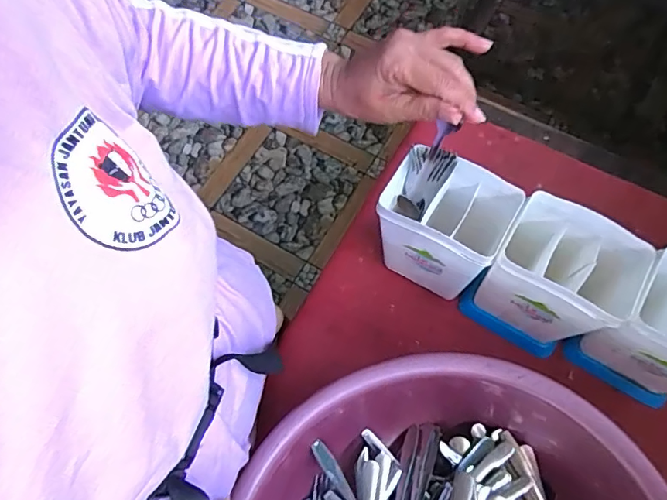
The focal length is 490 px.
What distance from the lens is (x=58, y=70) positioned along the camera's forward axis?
20.5cm

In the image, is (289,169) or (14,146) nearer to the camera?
(14,146)

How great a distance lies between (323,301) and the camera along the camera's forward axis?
60.2cm

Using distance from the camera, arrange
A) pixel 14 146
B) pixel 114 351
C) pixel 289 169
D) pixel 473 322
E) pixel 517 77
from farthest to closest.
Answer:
pixel 517 77 → pixel 289 169 → pixel 473 322 → pixel 114 351 → pixel 14 146

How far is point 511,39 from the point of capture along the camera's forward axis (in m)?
1.696

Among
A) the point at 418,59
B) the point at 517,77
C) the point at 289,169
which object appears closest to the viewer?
the point at 418,59

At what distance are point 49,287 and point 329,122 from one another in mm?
1391

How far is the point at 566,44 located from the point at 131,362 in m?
1.831

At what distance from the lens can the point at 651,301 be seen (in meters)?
0.498

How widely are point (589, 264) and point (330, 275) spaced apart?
286mm

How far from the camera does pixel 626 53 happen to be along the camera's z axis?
1.588m

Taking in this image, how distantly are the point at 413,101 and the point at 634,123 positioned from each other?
149.9 cm

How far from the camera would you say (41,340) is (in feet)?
0.683

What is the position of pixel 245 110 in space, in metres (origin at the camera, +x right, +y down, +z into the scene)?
(-0.072, -0.114, 0.400)

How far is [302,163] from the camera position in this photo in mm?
1488

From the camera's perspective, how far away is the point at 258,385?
42.7 cm

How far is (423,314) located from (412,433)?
0.459 ft

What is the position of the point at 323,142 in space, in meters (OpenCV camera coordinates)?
(-0.032, -0.331, 1.503)

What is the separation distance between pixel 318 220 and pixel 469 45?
105.9cm

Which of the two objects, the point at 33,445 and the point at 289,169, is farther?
the point at 289,169

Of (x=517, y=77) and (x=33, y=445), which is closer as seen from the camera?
(x=33, y=445)

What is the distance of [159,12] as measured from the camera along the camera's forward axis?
0.370 meters

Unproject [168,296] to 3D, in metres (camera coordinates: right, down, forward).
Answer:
(-0.083, 0.024, 0.247)
